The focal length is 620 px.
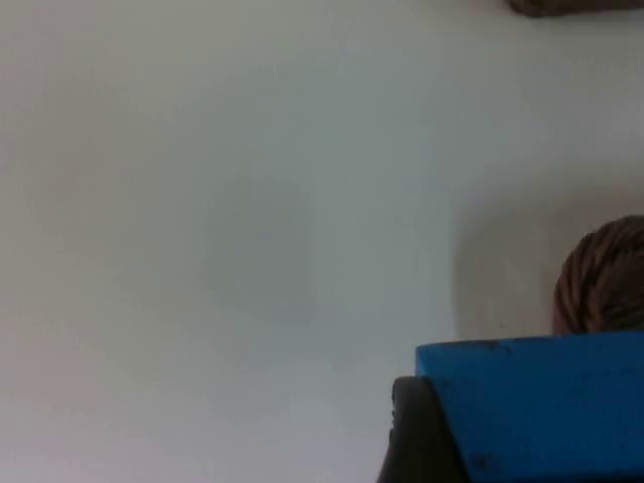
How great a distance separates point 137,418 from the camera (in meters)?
0.264

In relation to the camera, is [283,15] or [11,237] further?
[283,15]

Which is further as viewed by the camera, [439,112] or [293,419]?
[439,112]

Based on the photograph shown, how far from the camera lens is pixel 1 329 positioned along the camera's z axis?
0.258m

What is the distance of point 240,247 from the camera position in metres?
0.280

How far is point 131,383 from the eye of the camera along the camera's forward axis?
0.265 m

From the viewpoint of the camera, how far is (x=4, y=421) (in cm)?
25.5

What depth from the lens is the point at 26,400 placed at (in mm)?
257

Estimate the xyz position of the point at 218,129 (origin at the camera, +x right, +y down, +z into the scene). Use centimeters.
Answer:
(-4.9, -5.7, 28.4)

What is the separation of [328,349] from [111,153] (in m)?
0.131

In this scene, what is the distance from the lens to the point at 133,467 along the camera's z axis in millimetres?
262

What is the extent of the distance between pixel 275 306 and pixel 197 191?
6.3cm

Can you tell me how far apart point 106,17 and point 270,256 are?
13.0 centimetres

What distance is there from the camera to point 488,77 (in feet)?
1.018

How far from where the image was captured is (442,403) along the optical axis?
0.351 feet

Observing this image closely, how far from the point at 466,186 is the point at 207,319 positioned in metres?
0.139

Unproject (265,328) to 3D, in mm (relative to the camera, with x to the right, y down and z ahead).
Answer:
(-28, 34, 277)

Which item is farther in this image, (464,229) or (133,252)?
(464,229)

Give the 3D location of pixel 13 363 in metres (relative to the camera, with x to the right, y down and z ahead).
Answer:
(-0.129, 0.046, 0.258)

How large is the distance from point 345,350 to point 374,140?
10.1 centimetres

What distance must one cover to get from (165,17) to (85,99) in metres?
0.053
